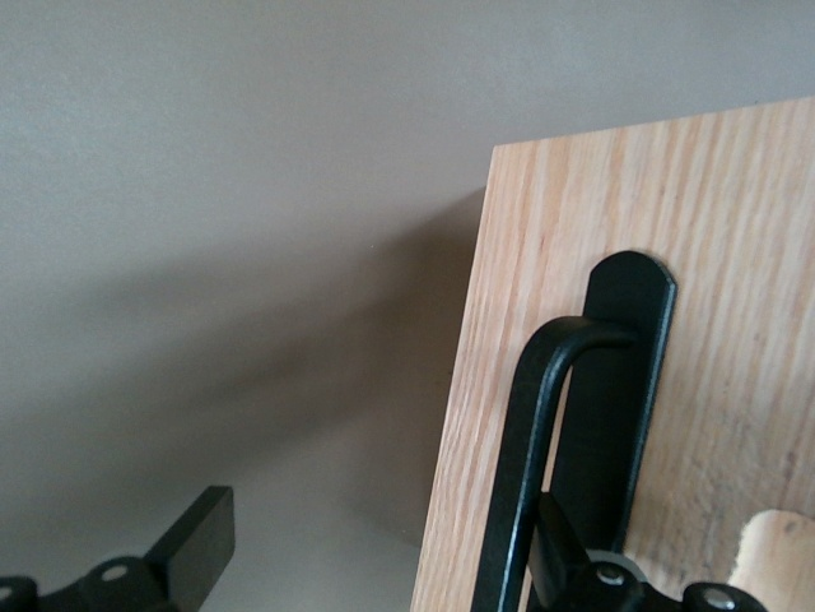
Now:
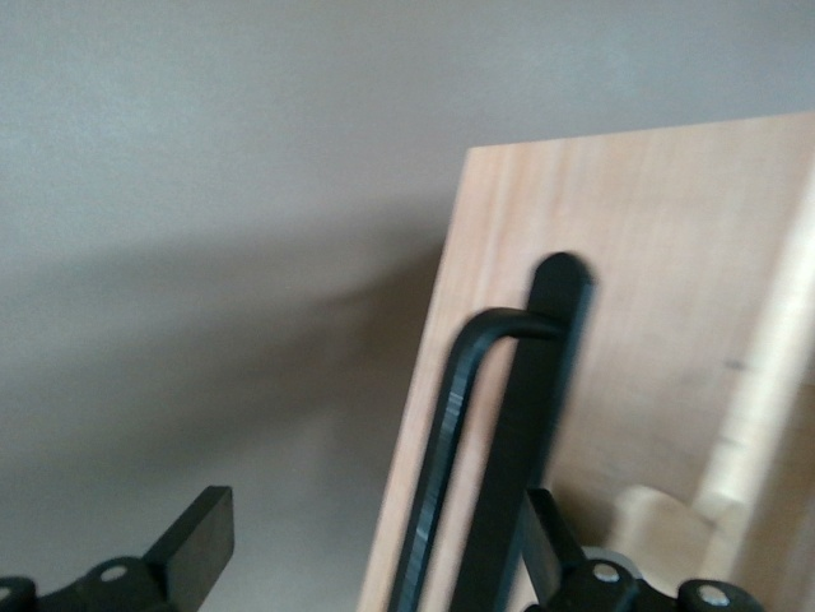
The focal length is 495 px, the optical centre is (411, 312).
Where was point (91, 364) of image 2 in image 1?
out of view
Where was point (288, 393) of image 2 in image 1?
[229, 423]
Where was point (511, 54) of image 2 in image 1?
[445, 30]
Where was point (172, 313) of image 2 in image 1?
[80, 346]
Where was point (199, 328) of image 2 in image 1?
[115, 360]
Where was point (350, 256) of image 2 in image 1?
[286, 266]
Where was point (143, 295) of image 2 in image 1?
[41, 328]
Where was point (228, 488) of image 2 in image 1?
on the gripper
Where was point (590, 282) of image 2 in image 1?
moved
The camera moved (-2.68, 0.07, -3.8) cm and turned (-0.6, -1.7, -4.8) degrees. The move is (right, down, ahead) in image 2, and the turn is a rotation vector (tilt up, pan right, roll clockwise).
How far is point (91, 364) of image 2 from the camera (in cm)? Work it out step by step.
In image 1: out of view, so can't triangulate
Depth by eye ~ 32.7 cm
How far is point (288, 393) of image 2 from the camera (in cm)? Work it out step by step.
In image 1: (229, 423)
Lens distortion: small
Corrected for the turn = (229, 423) rotated by (0.6, 1.7, 4.8) degrees = (238, 402)
Disparity in x = 238 - 288 = -50 px
Pixels from centre = 238 - 411 = -173 px
Depth = (focal length * move right - pixels from centre * move ahead) / disparity = (495 * (-2.68) - (-173) * (-3.8)) / (-50) = (-1326.6 - 657.4) / (-50) = -1984 / (-50) = 39.7 cm
